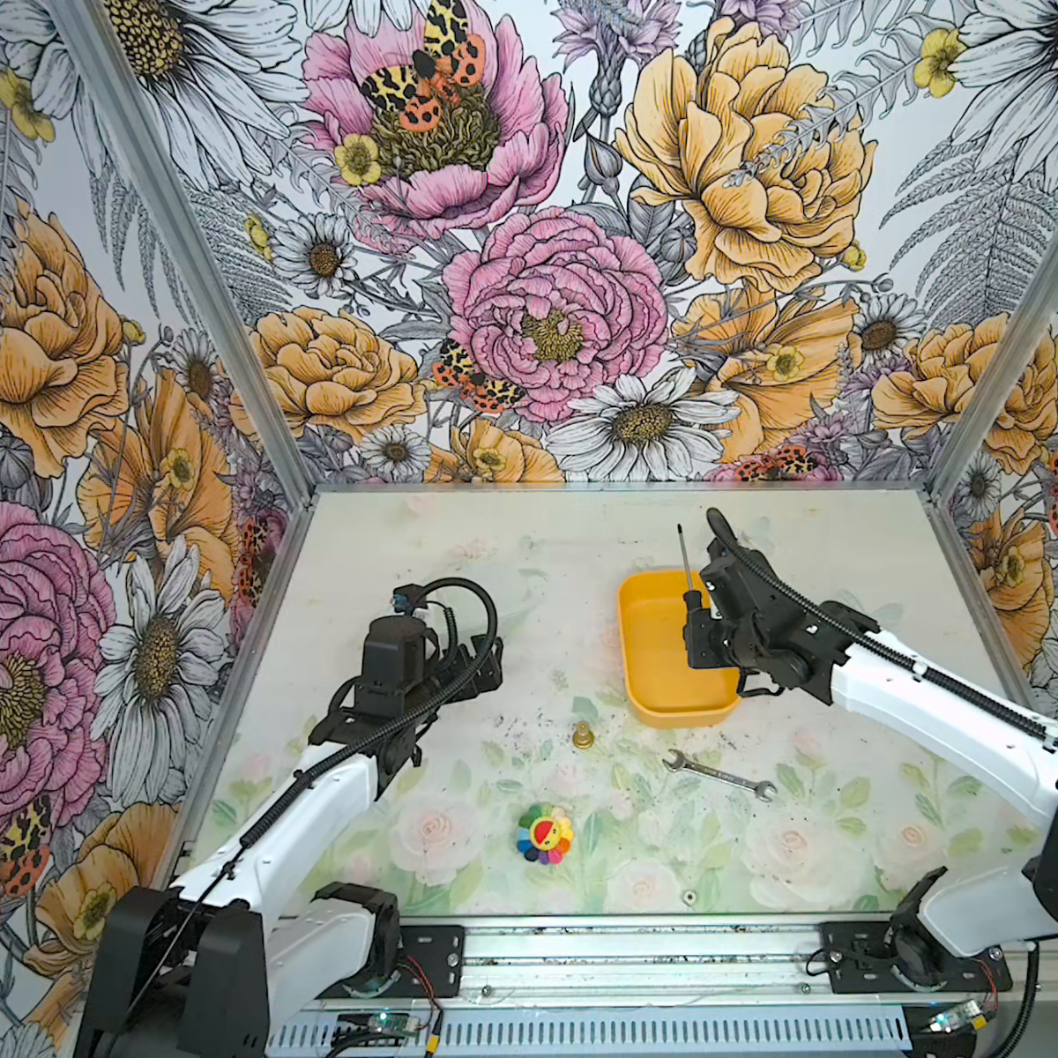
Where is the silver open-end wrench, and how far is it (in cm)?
(680, 762), 90.3 cm
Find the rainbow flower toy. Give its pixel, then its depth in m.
(547, 831), 0.834 m
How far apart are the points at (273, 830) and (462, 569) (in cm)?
65.1
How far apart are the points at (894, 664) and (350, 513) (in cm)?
95.9
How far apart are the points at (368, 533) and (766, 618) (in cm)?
77.9
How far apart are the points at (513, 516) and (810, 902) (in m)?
0.747
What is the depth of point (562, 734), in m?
0.930
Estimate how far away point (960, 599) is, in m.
1.103
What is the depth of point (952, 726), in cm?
49.9
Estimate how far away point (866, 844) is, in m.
0.844
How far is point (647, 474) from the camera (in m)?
1.271
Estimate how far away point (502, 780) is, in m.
0.893
